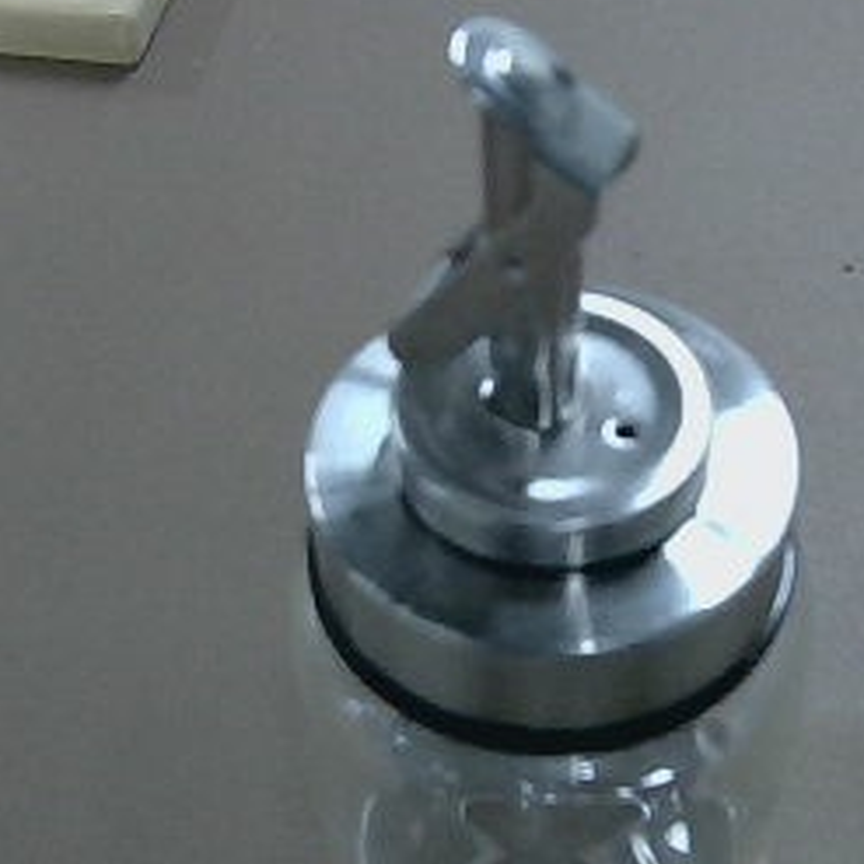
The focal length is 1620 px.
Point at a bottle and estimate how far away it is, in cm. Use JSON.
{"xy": [547, 641], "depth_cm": 15.1}
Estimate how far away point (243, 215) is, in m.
0.427
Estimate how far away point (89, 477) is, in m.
0.372
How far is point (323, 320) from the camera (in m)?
0.403
